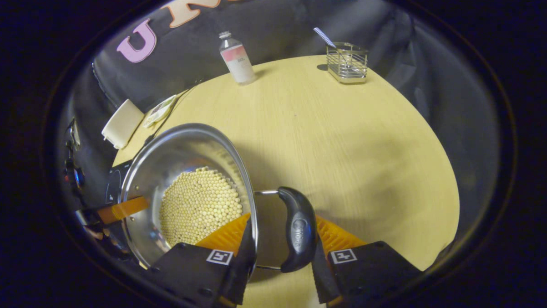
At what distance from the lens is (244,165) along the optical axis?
5.11 inches

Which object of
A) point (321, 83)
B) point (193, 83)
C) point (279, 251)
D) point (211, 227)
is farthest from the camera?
point (193, 83)

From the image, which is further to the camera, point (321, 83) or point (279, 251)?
point (321, 83)

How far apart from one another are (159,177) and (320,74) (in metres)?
0.442

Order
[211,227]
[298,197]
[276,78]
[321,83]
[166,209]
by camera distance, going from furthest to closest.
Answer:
[276,78], [321,83], [166,209], [211,227], [298,197]

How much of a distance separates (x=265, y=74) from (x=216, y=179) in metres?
0.354

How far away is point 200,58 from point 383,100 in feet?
1.971

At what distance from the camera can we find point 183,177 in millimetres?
221

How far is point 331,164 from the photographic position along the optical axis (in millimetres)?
182

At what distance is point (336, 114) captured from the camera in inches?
8.95

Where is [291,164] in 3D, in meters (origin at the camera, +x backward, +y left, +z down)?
(-0.197, -0.025, 0.016)

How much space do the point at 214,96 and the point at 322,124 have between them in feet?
1.064

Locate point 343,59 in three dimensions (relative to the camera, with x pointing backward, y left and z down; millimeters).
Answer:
(-223, -146, -227)

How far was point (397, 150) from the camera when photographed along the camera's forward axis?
162mm

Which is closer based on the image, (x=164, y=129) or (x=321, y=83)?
(x=321, y=83)

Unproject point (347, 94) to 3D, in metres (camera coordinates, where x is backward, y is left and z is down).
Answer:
(-0.249, -0.149, -0.138)

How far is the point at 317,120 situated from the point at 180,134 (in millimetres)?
218

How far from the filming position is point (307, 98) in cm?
26.7

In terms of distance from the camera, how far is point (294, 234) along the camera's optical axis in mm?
91

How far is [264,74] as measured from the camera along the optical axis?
375 mm

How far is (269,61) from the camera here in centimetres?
44.1

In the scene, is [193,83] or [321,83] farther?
[193,83]

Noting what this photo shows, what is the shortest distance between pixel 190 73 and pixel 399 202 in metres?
0.736
